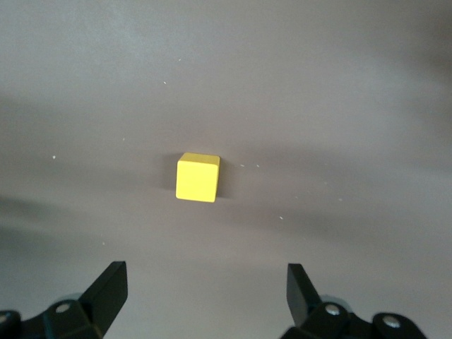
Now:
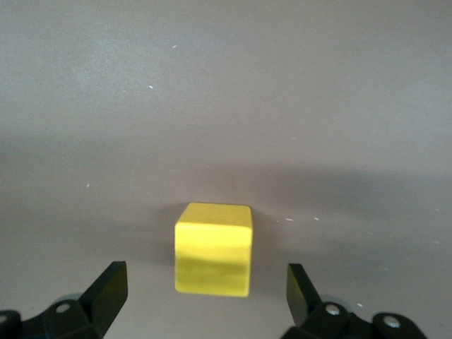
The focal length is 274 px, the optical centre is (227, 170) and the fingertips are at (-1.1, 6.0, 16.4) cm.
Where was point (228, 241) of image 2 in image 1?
[205, 171]
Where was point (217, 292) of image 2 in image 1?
[198, 199]
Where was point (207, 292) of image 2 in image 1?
[193, 198]
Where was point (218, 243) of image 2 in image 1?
[200, 172]
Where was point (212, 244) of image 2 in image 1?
[197, 172]
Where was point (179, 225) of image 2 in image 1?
[180, 162]
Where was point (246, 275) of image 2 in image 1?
[214, 189]
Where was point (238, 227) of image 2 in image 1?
[211, 164]
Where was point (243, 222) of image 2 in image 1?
[214, 162]
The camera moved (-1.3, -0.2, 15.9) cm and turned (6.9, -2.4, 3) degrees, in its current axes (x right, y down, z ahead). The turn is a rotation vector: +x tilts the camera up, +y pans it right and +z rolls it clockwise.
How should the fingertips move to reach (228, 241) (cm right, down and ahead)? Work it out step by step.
In image 1: (205, 171)
Lens distortion: small
Corrected for the turn = (205, 171) rotated by (-6.9, 2.4, -3) degrees = (217, 205)
Parallax in y = 205 - 241 = -36 px
Pixels from centre = 205 - 170 = 35 px
Depth = (focal length · move down - pixels from centre · move ahead) / parallax = (274 · (-0.2) - 35 · 15.9) / (-36) = (-54.8 - 556.5) / (-36) = -611.3 / (-36) = 17.0 cm
Right of the camera = (x - centre x) · depth / focal length = (228 - 227) · 17.0 / 274 = 0.1 cm
Down from the camera = (y - centre y) · depth / focal length = (241 - 170) · 17.0 / 274 = 4.4 cm
Offset = (right, down, depth) - fingertips = (0.1, 4.4, 17.0) - (-1.1, 6.0, 16.4) = (1.2, -1.6, 0.6) cm
Between the fingers? maybe
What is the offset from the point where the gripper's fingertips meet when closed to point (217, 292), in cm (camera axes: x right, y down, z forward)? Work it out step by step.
In image 1: (198, 199)
Lens distortion: small
Corrected for the turn = (198, 199) rotated by (-6.9, 2.4, -3) degrees = (212, 234)
Parallax in y = 234 - 292 = -58 px
Pixels from centre = 234 - 170 = 64 px
Depth = (focal length · move down - pixels from centre · move ahead) / parallax = (274 · (-0.2) - 64 · 15.9) / (-58) = (-54.8 - 1017.6) / (-58) = -1072.4 / (-58) = 18.5 cm
Right of the camera = (x - centre x) · depth / focal length = (217 - 227) · 18.5 / 274 = -0.7 cm
Down from the camera = (y - centre y) · depth / focal length = (292 - 170) · 18.5 / 274 = 8.2 cm
Offset = (right, down, depth) - fingertips = (-0.7, 8.2, 18.5) - (-1.1, 6.0, 16.4) = (0.4, 2.2, 2.1) cm
Between the fingers? no
